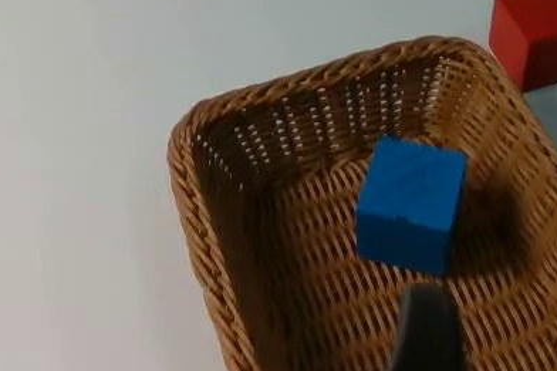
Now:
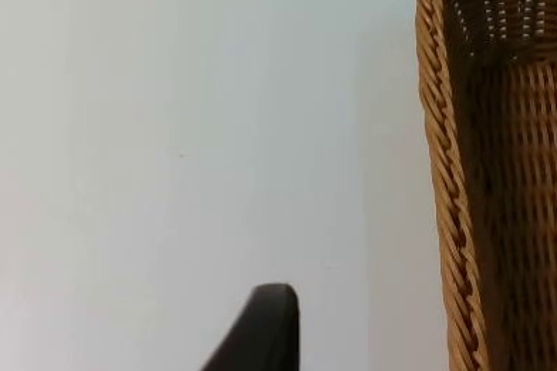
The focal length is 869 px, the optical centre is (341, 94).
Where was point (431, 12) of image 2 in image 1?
[184, 173]
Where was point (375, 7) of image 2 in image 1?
[137, 157]
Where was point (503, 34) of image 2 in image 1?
[266, 159]
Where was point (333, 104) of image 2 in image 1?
[116, 279]
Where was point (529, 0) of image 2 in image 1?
[279, 122]
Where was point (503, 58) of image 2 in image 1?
[273, 181]
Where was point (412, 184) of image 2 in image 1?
[215, 343]
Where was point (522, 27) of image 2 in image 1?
[281, 147]
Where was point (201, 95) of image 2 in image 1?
out of view
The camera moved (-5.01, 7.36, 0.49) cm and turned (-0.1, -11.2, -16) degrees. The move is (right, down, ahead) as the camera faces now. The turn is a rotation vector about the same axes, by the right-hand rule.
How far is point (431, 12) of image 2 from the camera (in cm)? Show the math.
In image 1: (184, 173)
Lens distortion: small
With the camera's turn undone = (184, 173) rotated by (0.1, 11.2, 16) degrees = (338, 148)
Parallax in y = 148 - 12 = 136 px
Pixels from centre = 148 - 94 = 54 px
Depth = (focal length · move down - pixels from centre · move ahead) / parallax = (869 · 7.36 - 54 · 0.49) / 136 = (6395.84 - 26.46) / 136 = 6369.38 / 136 = 46.8 cm
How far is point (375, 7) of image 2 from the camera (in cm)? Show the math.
In image 1: (137, 157)
Lens distortion: small
With the camera's turn undone = (137, 157) rotated by (0.1, 11.2, 16) degrees = (299, 120)
Parallax in y = 120 - 7 = 113 px
Pixels from centre = 120 - 94 = 26 px
Depth = (focal length · move down - pixels from centre · move ahead) / parallax = (869 · 7.36 - 26 · 0.49) / 113 = (6395.84 - 12.74) / 113 = 6383.1 / 113 = 56.5 cm
